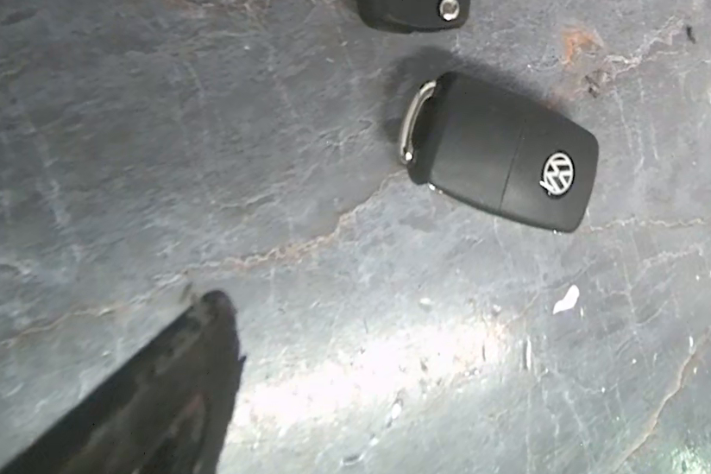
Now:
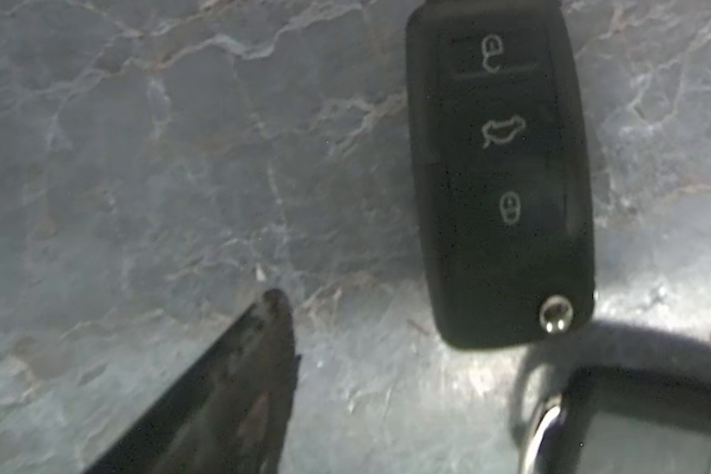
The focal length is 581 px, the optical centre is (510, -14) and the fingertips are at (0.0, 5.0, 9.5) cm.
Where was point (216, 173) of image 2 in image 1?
out of view
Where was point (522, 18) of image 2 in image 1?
out of view
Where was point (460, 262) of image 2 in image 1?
out of view
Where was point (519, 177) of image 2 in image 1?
out of view
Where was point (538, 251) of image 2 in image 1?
out of view
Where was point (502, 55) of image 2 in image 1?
out of view
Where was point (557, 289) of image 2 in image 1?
out of view
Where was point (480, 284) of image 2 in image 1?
out of view
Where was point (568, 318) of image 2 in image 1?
[456, 13]
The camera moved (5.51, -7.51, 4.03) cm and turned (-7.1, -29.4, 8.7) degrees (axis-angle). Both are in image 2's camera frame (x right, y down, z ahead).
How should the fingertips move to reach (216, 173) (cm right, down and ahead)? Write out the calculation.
Same point in image 1: out of view, so can't triangulate
Depth by eye: about 12.0 cm
Right of the camera: about -6.1 cm
Down from the camera: about 3.6 cm
From the fingertips = (right, down, depth) - fingertips = (-6.1, 3.6, 12.0) - (0.0, 5.0, 9.5) = (-6.1, -1.4, 2.5) cm
Between the fingers? no
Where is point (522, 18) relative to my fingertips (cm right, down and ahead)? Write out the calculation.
Same point in image 1: out of view, so can't triangulate
Depth by eye: about 11.0 cm
Right of the camera = (x - centre x) * depth / focal length = (522 - 510) * 11.0 / 581 = 0.2 cm
Down from the camera = (y - centre y) * depth / focal length = (18 - (-14)) * 11.0 / 581 = 0.6 cm
From the fingertips = (right, down, depth) - fingertips = (0.2, 0.6, 11.0) - (0.0, 5.0, 9.5) = (0.2, -4.4, 1.5) cm
Between the fingers? no
